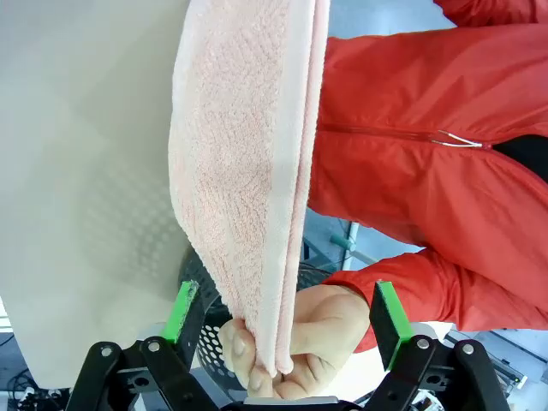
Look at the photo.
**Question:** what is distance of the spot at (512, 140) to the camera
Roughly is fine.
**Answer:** 0.30 m

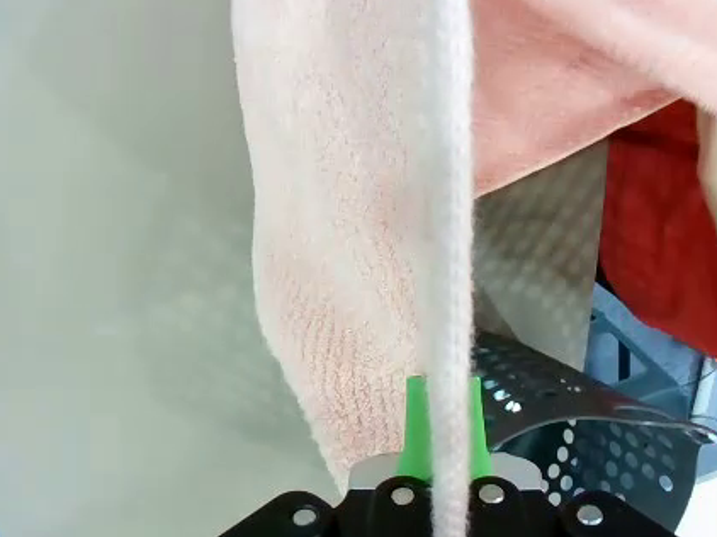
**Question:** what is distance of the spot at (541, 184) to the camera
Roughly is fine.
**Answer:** 0.52 m

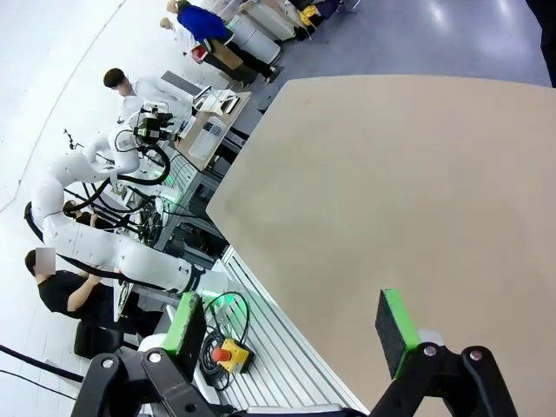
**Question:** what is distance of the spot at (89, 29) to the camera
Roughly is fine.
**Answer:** 2.89 m

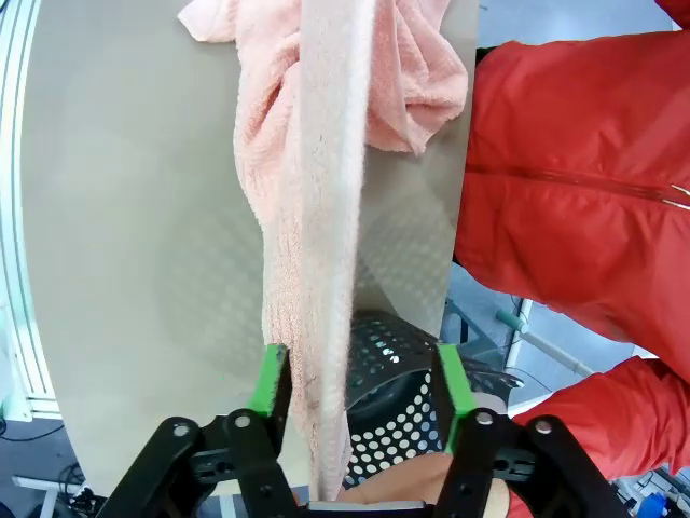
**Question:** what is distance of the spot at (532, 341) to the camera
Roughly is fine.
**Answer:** 1.91 m

